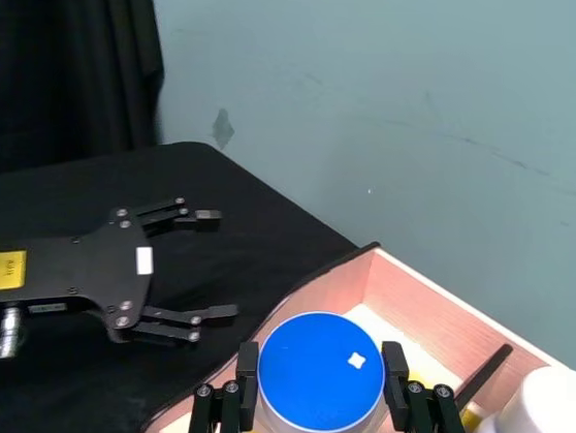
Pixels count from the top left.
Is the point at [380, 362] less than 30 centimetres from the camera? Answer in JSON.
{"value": true}
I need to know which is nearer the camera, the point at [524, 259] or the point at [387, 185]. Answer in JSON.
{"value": "point at [524, 259]"}
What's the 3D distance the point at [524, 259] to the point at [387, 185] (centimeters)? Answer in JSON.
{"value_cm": 17}
